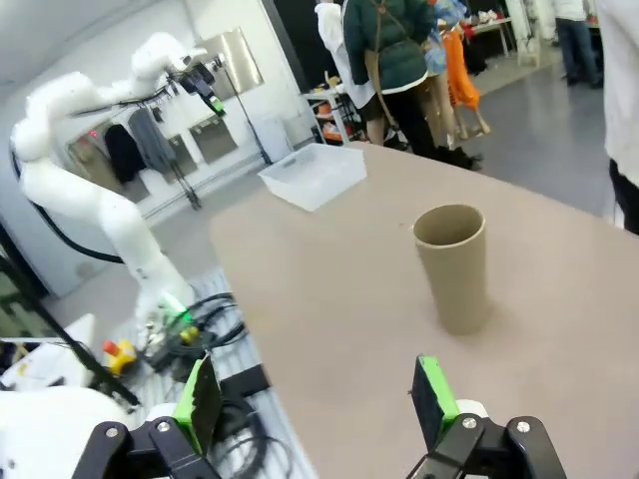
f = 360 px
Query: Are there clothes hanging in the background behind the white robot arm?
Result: Yes, there are
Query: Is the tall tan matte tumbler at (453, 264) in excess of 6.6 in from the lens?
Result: Yes.
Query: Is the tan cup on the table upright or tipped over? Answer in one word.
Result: Upright
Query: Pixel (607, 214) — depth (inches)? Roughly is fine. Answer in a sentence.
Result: It's about 61 in away.
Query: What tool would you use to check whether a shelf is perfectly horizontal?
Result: A spirit level
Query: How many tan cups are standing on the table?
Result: Just one
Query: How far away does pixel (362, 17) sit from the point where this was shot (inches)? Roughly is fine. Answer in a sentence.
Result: The camera is 66 in from pixel (362, 17).
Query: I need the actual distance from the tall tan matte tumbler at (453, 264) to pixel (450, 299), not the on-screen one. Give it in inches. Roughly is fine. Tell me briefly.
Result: Straight line: 2 in.
